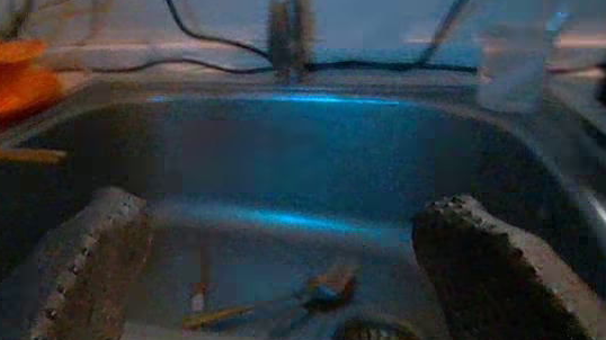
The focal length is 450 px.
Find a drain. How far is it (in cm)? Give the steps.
Location: (361, 332)
Edges: (336, 330), (418, 338)
Span in the image = √((418 - 336)² + (338 - 330)²) = 82 px
Physical span ≈ 7.5 cm
Depth = focal length · physical span / span in the image = 450 · 7.5 / 82 = 41.2 cm
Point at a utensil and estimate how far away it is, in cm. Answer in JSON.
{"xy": [328, 287], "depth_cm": 47.3}
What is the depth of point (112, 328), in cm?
8.2
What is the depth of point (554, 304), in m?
0.06
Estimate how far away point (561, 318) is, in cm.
6.2
